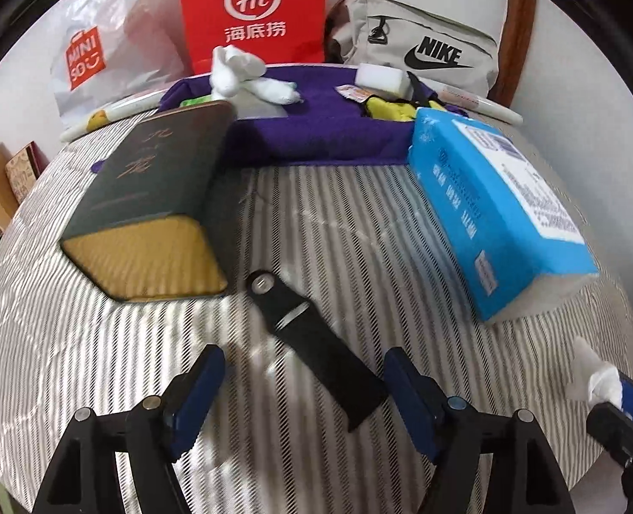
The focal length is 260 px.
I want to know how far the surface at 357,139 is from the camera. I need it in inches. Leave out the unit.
7.4
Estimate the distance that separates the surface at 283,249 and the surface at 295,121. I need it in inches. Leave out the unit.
3.9
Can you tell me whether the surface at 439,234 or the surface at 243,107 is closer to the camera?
surface at 439,234
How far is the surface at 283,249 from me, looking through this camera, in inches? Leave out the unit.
6.0
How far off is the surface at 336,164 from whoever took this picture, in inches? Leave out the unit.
8.0
